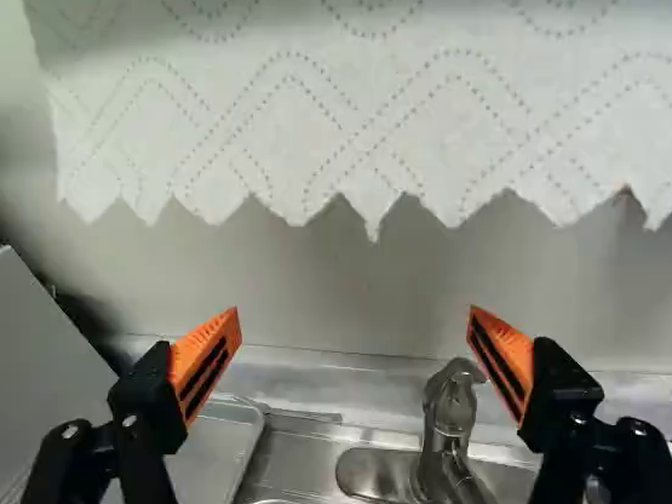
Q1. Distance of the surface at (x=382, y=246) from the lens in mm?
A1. 313

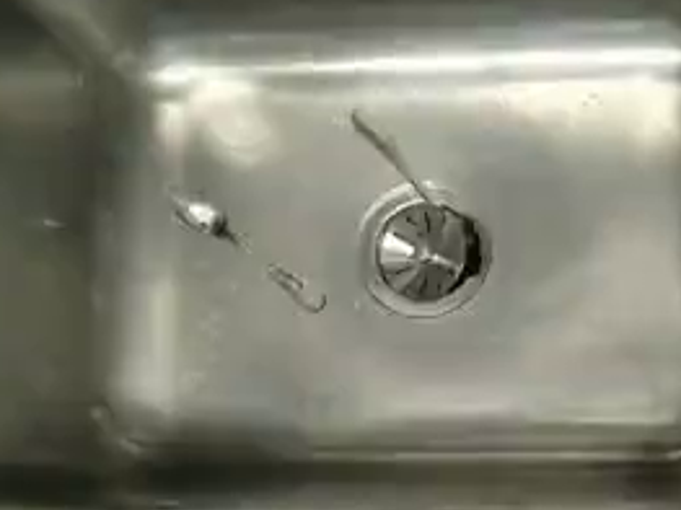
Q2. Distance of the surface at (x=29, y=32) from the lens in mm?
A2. 551

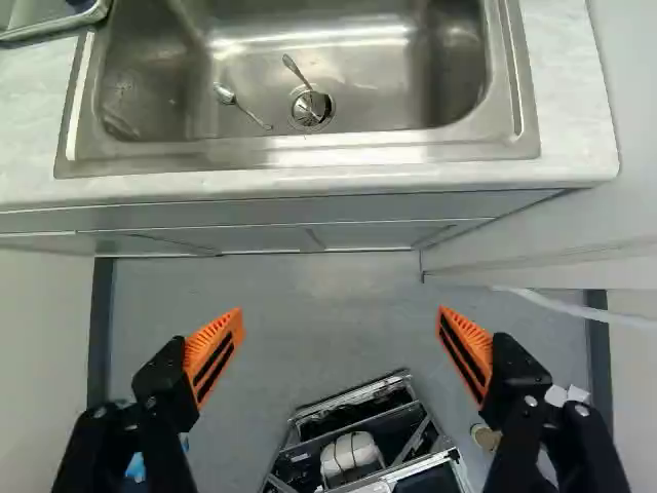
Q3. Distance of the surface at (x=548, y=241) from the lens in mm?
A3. 381

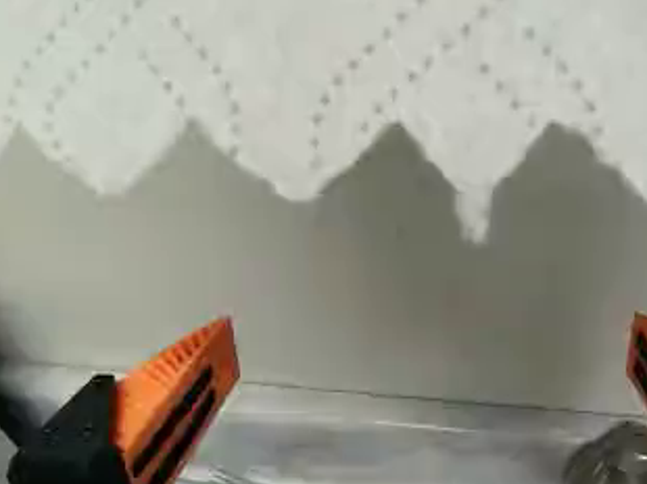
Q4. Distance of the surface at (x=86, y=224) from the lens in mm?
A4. 401

